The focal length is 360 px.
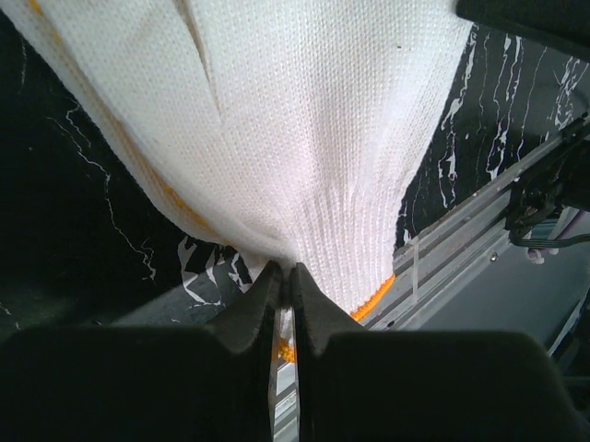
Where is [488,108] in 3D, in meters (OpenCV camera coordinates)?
(0.134, -0.078, 0.239)

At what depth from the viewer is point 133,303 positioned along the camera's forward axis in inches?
5.43

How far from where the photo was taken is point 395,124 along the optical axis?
0.470ft

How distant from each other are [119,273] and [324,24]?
0.11 meters

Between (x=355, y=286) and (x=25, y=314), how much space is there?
125mm

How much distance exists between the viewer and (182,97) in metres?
0.11

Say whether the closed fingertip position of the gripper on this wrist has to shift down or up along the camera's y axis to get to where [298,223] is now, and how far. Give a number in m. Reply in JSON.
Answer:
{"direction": "up", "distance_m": 0.019}

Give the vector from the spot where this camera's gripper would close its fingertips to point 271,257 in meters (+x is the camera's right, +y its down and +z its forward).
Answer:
(-0.006, -0.006, -0.007)

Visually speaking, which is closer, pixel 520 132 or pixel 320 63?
pixel 320 63

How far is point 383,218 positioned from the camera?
16.0 centimetres

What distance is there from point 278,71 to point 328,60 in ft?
0.06

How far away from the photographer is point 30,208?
4.17 inches

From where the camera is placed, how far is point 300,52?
4.86 inches

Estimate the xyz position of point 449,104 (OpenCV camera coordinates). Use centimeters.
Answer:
(9.5, -7.1, 21.1)

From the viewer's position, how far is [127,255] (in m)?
0.13

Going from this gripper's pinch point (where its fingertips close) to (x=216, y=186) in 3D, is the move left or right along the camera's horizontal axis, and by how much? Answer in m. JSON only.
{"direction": "left", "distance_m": 0.024}

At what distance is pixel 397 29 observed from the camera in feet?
0.42

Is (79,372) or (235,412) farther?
(235,412)

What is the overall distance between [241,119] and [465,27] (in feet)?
0.30

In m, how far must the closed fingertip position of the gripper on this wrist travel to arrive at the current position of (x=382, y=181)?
0.05

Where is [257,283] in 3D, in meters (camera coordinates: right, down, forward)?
(-0.010, 0.019, 0.116)

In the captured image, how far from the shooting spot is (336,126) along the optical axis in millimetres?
136

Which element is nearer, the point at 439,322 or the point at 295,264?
the point at 295,264

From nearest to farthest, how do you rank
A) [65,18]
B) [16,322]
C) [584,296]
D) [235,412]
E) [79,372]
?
[79,372]
[235,412]
[65,18]
[16,322]
[584,296]

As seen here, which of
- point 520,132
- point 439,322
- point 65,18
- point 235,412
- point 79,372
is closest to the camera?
point 79,372

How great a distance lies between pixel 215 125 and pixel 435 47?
0.09 meters

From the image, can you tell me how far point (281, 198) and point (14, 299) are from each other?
0.307ft
